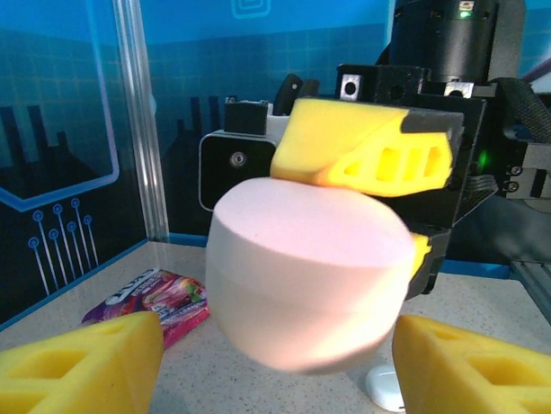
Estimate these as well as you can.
Determine whether the surface at (228, 139) is positioned farther from the camera than the case seen at (309, 270).
Answer: Yes
From this vantage point, how far off is the surface at (421, 51), in cm? Number only.
Answer: 19.5
depth of the surface at (133, 72)
[cm] Number only.
Answer: 70.6
the depth at the surface at (180, 211), in cm? Number only.
Answer: 81.1
how far between the case seen at (309, 270) and the surface at (146, 292)
[cm] Number only.
Answer: 48.0
Who's farther from the camera here, the surface at (518, 173) or the surface at (146, 292)?
Answer: surface at (146, 292)
At what distance from the camera does the surface at (502, 309) appear, in cm? Number only.
Answer: 48.3
